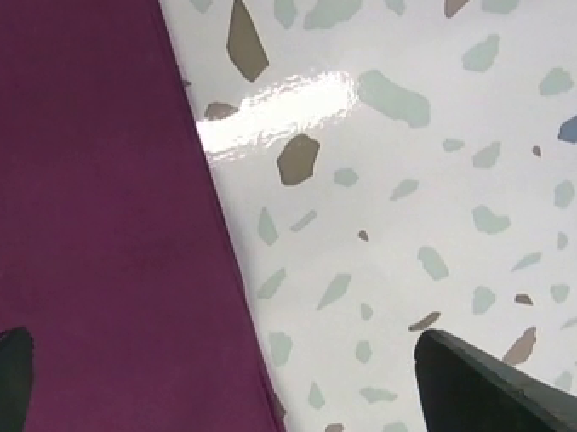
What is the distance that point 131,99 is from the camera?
8.25 inches

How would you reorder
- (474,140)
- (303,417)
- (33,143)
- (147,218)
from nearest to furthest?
(33,143) → (147,218) → (474,140) → (303,417)

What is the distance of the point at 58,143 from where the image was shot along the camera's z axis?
20.8cm

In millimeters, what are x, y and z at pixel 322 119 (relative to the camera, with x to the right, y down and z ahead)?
(11, -32, 233)

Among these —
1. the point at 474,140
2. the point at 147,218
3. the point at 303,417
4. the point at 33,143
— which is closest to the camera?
the point at 33,143

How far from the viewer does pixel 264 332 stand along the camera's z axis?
0.862ft

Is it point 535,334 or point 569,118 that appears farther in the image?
point 535,334

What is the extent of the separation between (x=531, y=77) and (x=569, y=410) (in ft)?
0.574

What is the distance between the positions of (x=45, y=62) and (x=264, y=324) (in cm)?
12.6

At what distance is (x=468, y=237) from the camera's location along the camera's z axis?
0.888 feet

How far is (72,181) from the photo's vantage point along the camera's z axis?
0.703ft

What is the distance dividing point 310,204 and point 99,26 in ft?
0.311

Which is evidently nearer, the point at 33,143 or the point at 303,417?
the point at 33,143

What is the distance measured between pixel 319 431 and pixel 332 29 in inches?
6.75

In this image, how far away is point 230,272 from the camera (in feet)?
0.804

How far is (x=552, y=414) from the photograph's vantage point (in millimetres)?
96

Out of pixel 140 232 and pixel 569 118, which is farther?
pixel 569 118

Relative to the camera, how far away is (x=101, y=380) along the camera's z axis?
0.249 m

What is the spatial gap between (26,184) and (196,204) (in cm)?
5.7

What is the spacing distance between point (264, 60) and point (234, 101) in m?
0.016

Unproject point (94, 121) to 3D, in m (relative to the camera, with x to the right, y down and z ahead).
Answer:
(-0.061, -0.030, 0.209)

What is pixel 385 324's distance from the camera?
27.8 cm

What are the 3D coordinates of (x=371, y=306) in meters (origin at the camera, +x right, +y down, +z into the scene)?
(0.033, 0.037, 0.273)
